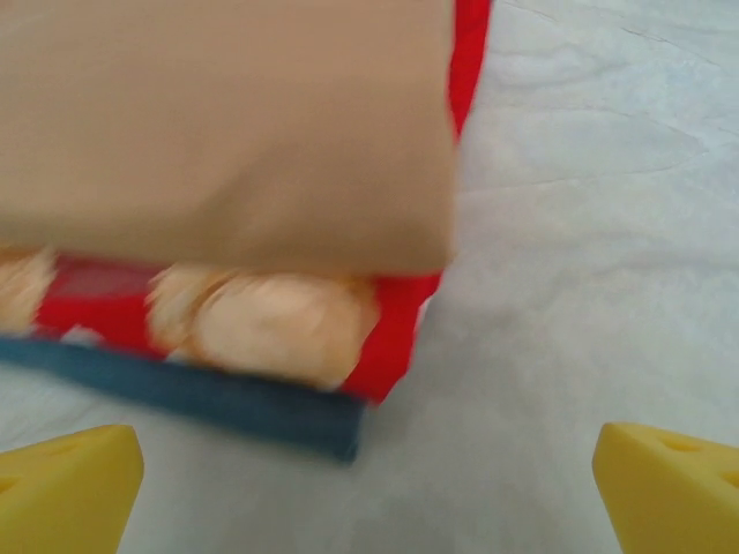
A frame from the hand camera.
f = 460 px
How do I reposition the tool tip sideways and up or down so it's aimed at the red shirt at pixel 403,323? Give it in centimetres. right by 0.9, then up by 1.2
How much reach is still needed along the approach axis to get level with the red shirt at pixel 403,323? Give it in centimetres. 2.9
